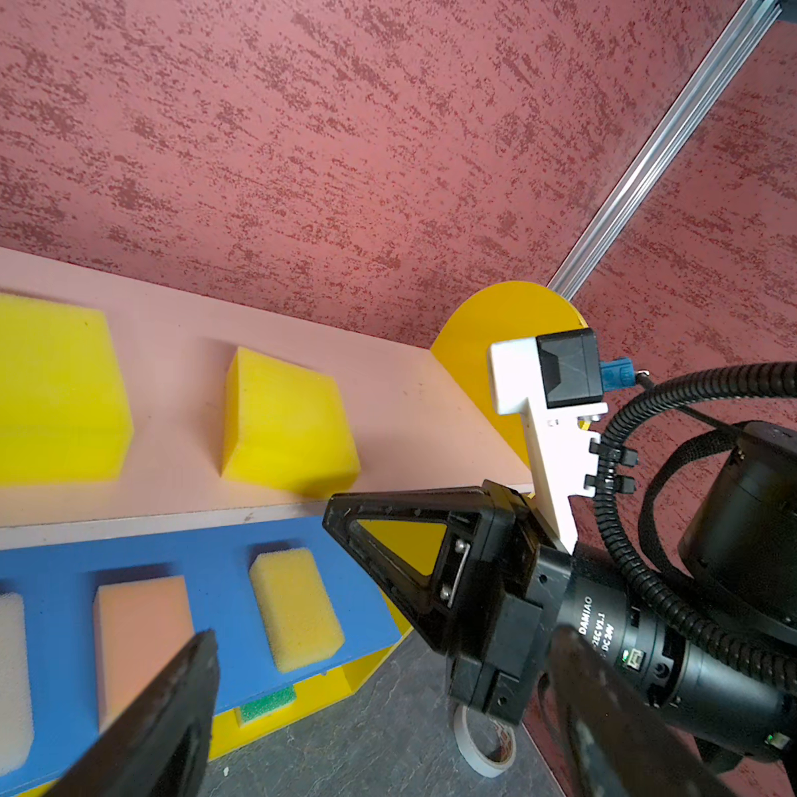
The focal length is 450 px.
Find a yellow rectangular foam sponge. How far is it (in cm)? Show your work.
Pixel: (302, 623)
Opposite edges: (262, 617), (327, 595)
Size in the image = sqrt((327 - 262)**2 + (617 - 595)**2) = 69 px
Actual size ~ 7.1 cm
Depth = focal length * actual size / size in the image = 450 * 7.1 / 69 = 46.3 cm
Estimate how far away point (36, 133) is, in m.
0.322
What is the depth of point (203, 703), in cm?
8.6
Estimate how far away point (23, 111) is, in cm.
31.1
